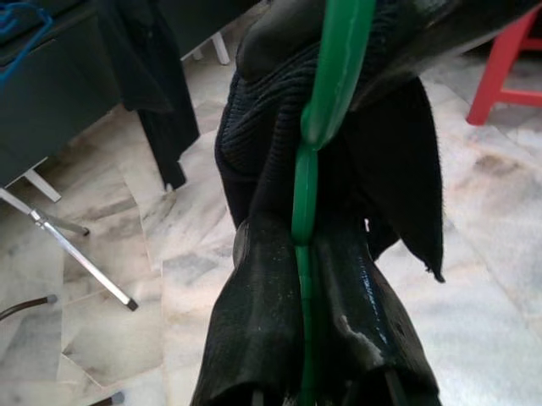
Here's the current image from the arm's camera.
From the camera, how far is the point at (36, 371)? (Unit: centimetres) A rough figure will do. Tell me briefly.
From the viewpoint of this photo, the point at (36, 371) is 92 centimetres away.
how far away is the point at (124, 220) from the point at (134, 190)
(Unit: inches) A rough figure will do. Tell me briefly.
The distance of the point at (134, 190) from the point at (124, 220) is about 5 inches.
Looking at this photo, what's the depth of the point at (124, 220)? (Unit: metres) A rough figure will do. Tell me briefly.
In this image, the depth of the point at (124, 220) is roughly 1.21 metres.
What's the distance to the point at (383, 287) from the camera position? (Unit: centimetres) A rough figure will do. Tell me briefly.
The z-distance from the camera to the point at (383, 287) is 6 centimetres.
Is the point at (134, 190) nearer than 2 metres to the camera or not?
yes
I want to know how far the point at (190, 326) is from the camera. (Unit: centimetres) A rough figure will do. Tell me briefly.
The depth of the point at (190, 326) is 91 centimetres.
